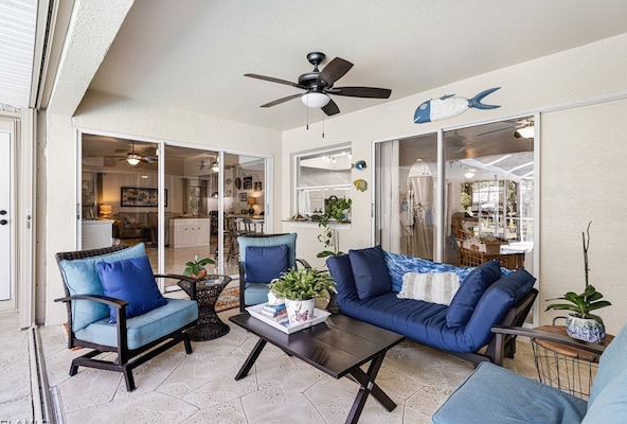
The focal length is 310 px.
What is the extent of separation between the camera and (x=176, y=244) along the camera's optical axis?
474 cm

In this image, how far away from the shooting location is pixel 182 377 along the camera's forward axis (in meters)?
2.35

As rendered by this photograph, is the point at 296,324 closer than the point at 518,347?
Yes

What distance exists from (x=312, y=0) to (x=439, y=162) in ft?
7.95

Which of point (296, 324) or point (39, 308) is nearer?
point (296, 324)

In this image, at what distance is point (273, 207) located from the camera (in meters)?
5.63

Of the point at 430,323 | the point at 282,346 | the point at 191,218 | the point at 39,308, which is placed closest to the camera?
the point at 282,346

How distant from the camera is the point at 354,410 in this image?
177 cm

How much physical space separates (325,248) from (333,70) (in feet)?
10.6

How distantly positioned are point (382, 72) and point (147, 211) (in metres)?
3.54

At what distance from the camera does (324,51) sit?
2.73m

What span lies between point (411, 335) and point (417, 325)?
0.11 m

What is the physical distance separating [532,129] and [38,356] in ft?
16.3

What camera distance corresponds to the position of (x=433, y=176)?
3.87 metres

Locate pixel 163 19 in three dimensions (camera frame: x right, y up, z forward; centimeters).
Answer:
(-110, 141, 226)

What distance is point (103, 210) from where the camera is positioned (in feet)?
13.0

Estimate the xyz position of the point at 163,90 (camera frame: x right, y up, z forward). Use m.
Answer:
(-1.77, 1.44, 3.66)

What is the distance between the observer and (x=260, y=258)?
3.68 m

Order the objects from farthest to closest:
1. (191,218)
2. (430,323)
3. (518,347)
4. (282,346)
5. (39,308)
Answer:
(191,218) → (39,308) → (518,347) → (430,323) → (282,346)

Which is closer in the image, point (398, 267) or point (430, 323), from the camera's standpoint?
point (430, 323)

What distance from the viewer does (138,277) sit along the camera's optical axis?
2.55m

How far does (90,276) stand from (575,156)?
13.9 feet

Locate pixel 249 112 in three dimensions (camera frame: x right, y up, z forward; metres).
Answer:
(-0.94, 1.46, 4.55)
